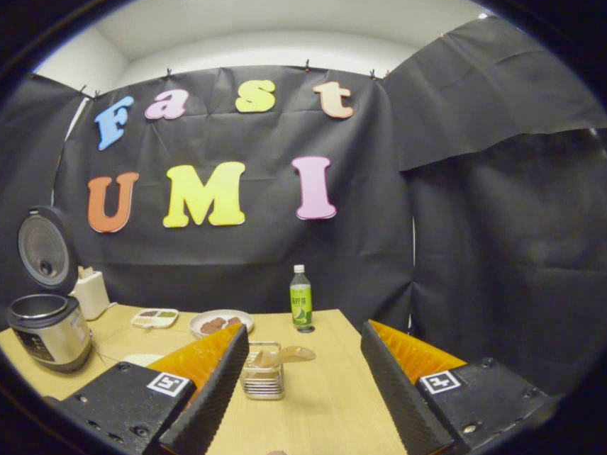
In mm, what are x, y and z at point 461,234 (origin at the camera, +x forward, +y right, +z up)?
(698, 586, -24)

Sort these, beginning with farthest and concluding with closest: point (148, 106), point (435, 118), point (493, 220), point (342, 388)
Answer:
point (148, 106)
point (435, 118)
point (493, 220)
point (342, 388)

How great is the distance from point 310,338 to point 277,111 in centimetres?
105.6

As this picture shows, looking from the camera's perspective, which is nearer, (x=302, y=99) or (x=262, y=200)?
(x=262, y=200)

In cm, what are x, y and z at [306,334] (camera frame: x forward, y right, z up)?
(56.7, 1.0, -33.3)

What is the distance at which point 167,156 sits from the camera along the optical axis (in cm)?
83.9

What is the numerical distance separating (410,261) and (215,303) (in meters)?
0.855

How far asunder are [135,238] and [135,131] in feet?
2.000

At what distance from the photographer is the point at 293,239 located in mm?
884

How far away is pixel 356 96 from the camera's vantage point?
1.017m

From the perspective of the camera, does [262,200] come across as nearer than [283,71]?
Yes

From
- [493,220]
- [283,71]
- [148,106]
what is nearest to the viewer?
[493,220]

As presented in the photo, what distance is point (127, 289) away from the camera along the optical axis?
732 mm

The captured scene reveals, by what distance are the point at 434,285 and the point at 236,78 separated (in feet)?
4.867

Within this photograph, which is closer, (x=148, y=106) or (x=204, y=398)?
(x=204, y=398)

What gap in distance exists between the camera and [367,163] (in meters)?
0.971

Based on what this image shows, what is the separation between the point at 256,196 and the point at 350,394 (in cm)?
81.3

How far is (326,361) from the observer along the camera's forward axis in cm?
41.7

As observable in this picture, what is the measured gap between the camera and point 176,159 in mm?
848

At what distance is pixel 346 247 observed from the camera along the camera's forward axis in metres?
0.923

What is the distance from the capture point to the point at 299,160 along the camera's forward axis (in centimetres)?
92.0

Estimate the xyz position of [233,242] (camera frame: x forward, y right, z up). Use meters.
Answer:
(0.856, -0.271, -0.066)

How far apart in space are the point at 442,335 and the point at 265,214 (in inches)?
36.91
